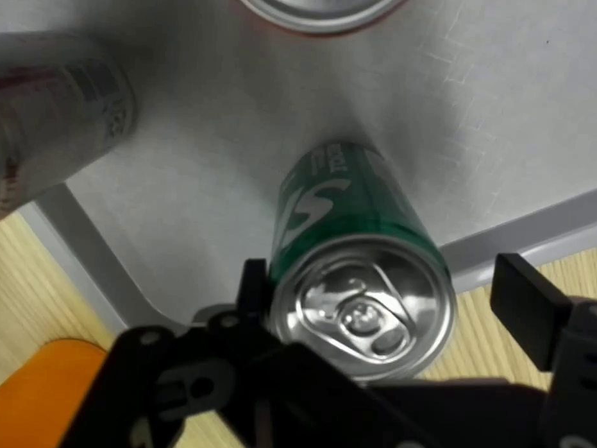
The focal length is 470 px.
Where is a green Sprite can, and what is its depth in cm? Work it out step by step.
Position in the image: (363, 305)
Endpoints: (272, 251), (449, 273)
Size in the image = √((449 - 272)² + (273 - 251)²) = 178 px
Real size ≈ 5.4 cm
Distance from the camera = focal length × real size / size in the image = 470 × 5.4 / 178 = 14.3 cm
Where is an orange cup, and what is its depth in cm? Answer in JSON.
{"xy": [12, 429], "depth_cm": 22.4}
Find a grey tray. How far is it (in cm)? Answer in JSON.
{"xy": [522, 100], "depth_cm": 20.9}
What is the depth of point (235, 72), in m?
0.210
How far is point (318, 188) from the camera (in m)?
0.168
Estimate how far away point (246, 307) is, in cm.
12.3
